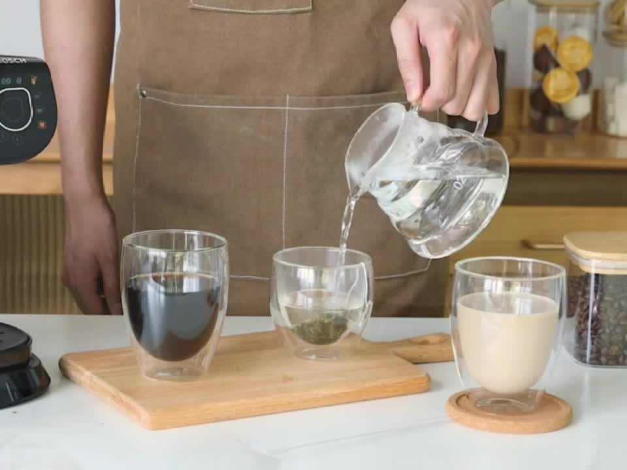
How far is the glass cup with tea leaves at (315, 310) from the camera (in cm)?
155.6
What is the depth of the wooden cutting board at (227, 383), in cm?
150.4
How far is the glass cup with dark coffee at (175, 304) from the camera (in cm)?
149.3
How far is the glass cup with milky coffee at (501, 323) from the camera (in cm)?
145.6
